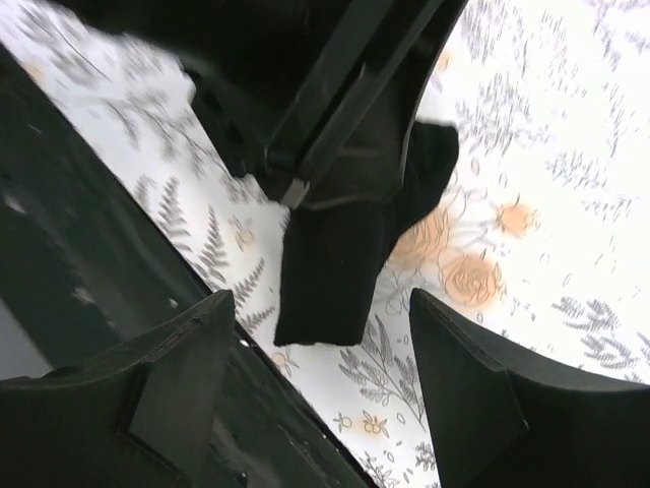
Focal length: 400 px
the spot at [311, 331] observed depth: 6.7 inches.
the spot at [132, 429] depth (from camera): 2.8 inches.
the spot at [589, 302] depth (from camera): 7.8 inches.
the spot at [244, 15] distance from viewpoint: 3.4 inches.
closer to camera (the spot at [500, 119] vs the spot at [190, 271]): The spot at [500, 119].
distance between the spot at [589, 302] and the spot at [311, 331]: 5.6 inches.
